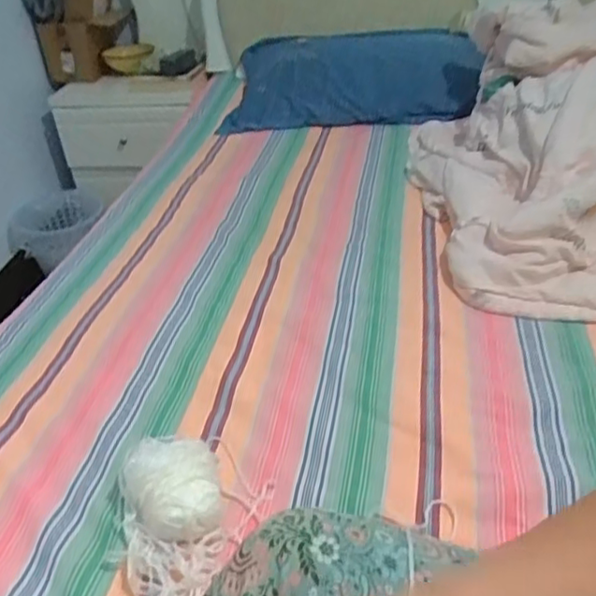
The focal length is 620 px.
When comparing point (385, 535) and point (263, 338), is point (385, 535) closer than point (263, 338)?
Yes

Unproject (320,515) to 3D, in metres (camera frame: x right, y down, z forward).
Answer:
(0.016, 0.157, 0.451)

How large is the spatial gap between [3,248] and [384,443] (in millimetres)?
1330

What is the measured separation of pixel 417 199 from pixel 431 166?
133 millimetres

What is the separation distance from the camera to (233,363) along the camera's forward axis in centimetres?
83.7

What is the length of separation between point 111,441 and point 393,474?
0.326m

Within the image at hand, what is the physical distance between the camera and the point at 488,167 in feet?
3.640

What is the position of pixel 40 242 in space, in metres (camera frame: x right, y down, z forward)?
(-0.709, -0.152, 1.704)

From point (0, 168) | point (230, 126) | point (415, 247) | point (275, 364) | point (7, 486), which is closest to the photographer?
point (7, 486)

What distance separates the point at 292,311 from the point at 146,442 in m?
0.339

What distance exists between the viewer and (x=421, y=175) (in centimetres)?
126.9

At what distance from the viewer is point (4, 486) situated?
64.3cm

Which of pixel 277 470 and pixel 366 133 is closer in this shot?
pixel 277 470

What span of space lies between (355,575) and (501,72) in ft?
3.723

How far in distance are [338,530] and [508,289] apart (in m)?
0.571

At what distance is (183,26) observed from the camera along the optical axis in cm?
194.4

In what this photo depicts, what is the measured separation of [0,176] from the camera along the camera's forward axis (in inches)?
67.39

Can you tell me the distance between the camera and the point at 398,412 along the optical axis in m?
0.718

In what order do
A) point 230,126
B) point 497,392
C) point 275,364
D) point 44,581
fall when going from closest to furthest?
point 44,581 → point 497,392 → point 275,364 → point 230,126

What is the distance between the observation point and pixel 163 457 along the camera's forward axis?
637mm

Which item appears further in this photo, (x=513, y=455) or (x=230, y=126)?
(x=230, y=126)

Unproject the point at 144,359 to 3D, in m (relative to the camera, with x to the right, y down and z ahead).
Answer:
(-0.210, 0.085, 0.850)

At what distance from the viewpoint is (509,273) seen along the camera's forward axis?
35.78 inches
